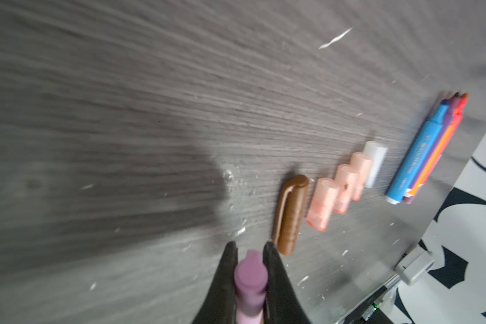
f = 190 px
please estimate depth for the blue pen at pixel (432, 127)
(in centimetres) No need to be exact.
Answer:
The depth is 21 centimeters.
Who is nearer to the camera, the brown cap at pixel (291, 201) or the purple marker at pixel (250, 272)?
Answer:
Closer: the purple marker
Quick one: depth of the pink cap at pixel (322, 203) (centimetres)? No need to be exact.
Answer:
Looks like 14 centimeters.
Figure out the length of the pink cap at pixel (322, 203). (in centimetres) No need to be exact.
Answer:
About 4 centimeters.
